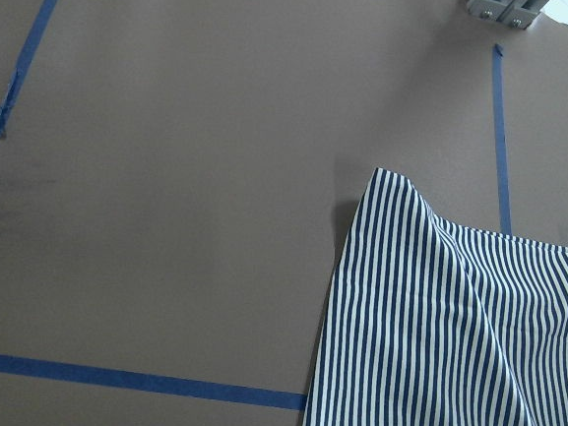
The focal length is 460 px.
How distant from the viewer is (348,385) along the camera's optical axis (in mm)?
307

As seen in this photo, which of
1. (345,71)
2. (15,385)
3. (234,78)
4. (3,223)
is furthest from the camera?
(345,71)

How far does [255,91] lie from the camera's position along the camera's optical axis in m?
0.376

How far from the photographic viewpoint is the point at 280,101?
14.87 inches

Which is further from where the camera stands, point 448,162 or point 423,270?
point 448,162

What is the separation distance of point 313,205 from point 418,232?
0.083 m

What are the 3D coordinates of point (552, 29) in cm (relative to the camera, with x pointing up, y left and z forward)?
(19.3, -28.1, 47.2)

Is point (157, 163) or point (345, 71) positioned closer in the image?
point (157, 163)

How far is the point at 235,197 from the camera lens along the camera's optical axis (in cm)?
34.1

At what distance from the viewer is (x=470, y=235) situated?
14.43 inches

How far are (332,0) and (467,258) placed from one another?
264mm

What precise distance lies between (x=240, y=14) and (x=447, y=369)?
13.10 inches

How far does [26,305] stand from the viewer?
289 mm

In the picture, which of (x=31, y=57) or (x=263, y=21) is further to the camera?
(x=263, y=21)

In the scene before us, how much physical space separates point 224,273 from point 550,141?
0.324 meters

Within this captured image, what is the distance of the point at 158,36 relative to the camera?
37.7 centimetres

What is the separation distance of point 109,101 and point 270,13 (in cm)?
16.3

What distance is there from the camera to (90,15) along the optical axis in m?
0.371

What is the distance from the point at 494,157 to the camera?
1.313 ft

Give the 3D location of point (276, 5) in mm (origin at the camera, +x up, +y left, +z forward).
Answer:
(187, 7, 412)

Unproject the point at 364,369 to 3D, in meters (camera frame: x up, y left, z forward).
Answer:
(-0.107, -0.055, 0.313)

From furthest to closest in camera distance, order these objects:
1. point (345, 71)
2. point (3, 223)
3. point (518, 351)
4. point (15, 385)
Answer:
point (345, 71) → point (518, 351) → point (3, 223) → point (15, 385)

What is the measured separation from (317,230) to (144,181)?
0.132 meters
